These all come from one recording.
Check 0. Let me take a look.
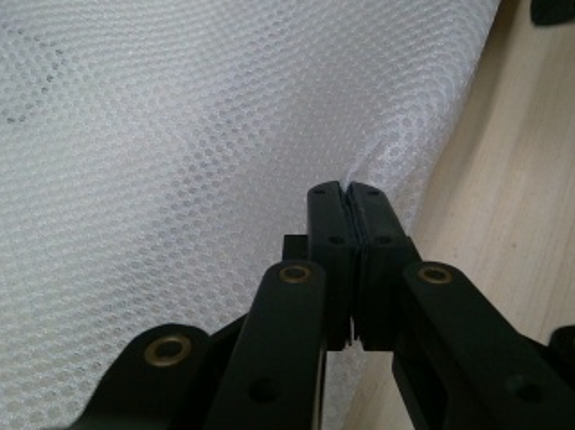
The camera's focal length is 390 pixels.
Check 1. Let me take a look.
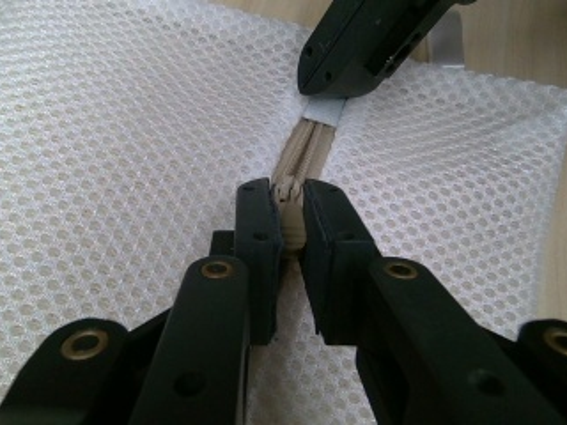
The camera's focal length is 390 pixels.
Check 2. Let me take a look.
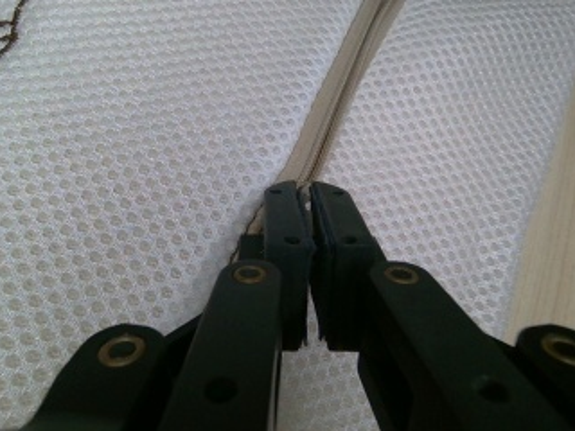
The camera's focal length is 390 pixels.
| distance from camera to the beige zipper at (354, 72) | 0.139m |
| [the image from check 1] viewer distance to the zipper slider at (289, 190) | 0.103m |
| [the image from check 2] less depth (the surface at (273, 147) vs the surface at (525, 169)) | The surface at (273, 147) |
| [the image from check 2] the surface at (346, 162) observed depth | 0.124m |
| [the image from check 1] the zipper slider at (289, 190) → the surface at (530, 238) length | 0.084m |
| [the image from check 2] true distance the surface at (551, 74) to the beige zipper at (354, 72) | 0.084m |
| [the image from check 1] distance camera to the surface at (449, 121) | 0.139m |
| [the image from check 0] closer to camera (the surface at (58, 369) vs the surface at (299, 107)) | The surface at (58, 369) |
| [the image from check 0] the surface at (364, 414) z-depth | 0.117m |
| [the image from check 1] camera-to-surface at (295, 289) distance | 0.101m |
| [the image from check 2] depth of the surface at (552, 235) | 0.138m |
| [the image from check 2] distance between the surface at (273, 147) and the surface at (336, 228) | 0.041m |
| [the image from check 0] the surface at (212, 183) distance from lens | 0.140m |
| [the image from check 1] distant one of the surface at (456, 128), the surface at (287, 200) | The surface at (456, 128) |
